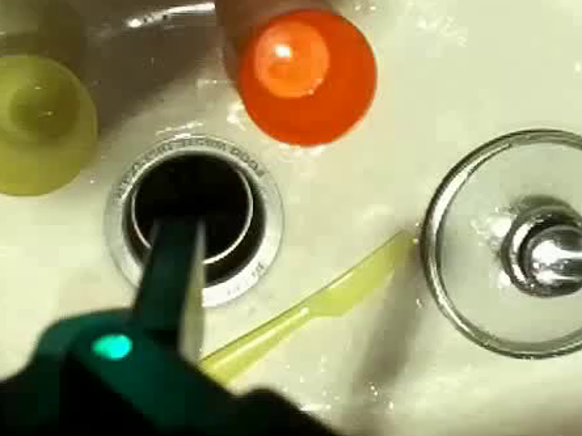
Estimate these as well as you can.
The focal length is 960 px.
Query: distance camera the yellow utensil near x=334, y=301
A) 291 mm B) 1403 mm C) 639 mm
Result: C)
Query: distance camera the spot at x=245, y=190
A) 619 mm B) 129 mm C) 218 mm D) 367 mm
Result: A)
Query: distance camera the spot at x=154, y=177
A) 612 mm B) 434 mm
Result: A)
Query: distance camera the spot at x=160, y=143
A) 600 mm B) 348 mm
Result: A)
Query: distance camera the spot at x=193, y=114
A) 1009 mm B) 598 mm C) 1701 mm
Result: B)
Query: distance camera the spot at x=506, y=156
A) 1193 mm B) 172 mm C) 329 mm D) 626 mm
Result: D)
